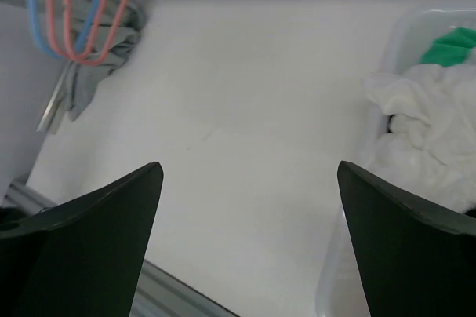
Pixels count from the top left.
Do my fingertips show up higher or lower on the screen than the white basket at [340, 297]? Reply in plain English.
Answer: The fingertips are higher in the frame.
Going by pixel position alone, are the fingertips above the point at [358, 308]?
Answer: Yes.
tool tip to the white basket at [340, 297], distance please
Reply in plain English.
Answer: The gap is 21.8 cm.
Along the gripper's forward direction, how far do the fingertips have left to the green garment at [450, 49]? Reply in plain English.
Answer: 17.9 cm from the fingertips.
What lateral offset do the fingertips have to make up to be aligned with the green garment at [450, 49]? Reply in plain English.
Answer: Should be 20.2 cm to the right.
